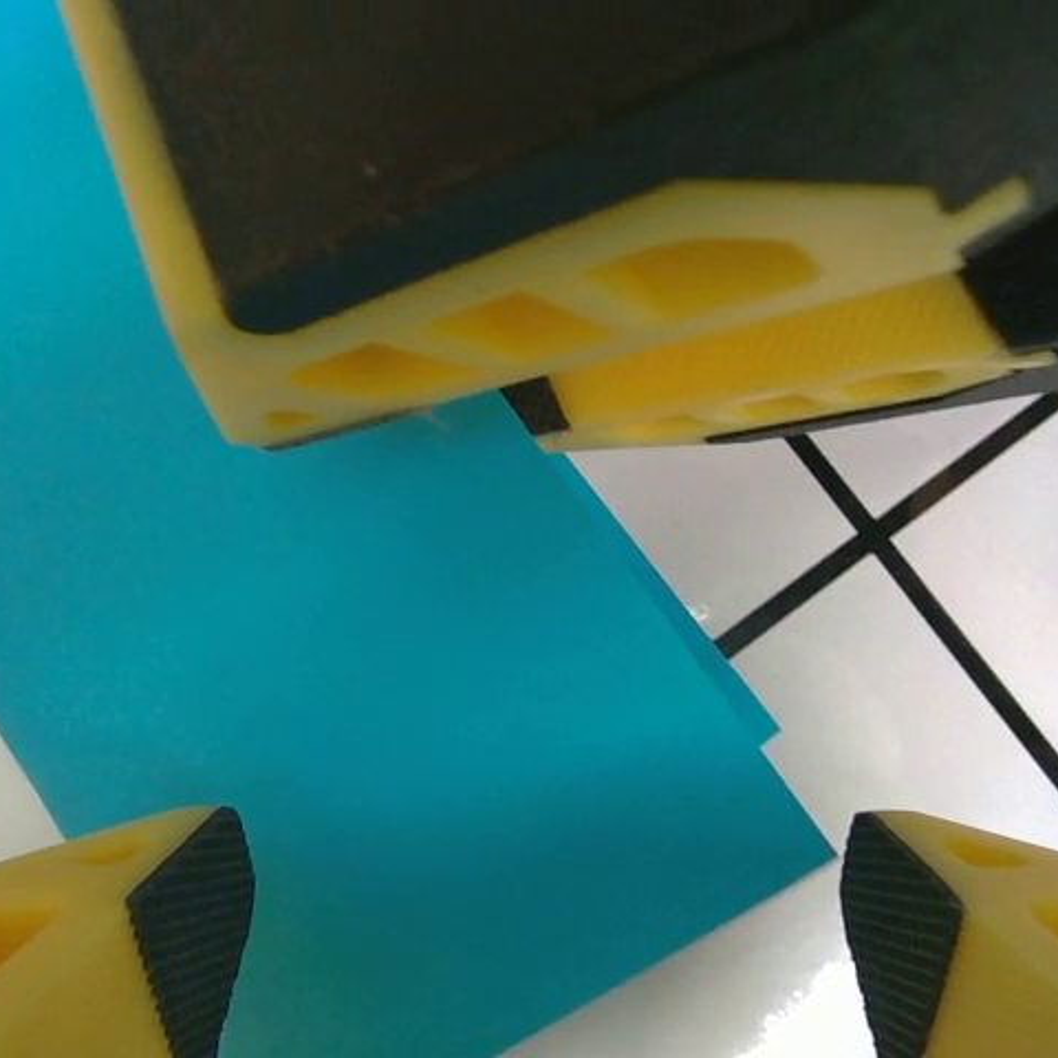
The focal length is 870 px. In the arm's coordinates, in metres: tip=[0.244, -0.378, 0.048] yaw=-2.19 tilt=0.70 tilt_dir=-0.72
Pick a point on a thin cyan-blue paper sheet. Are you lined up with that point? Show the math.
Thin cyan-blue paper sheet: pixel (373, 640)
Going straight down, the gripper lands at: (522, 820)
Error right in the picture ~ -0.024 m
Error up in the picture ~ 0.026 m
Picture right, in the arm's axes = (cos(yaw), sin(yaw)) = (cos(-2.19), sin(-2.19)) = (-0.580, -0.814)
Picture up, in the arm's axes = (-sin(yaw), cos(yaw)) = (0.814, -0.580)
Move = error right * picture right + error up * picture up = -0.024 * (-0.580, -0.814) + 0.026 * (0.814, -0.580) = (0.035, 0.004) m
Target = tip + move = (0.244, -0.378) + (0.035, 0.004) = (0.279, -0.374) m
Distance to move = sqrt(0.035**2 + 0.004**2) = 0.035 m
Lined up (within 0.02 m)? 0.035 >= 0.02, so no
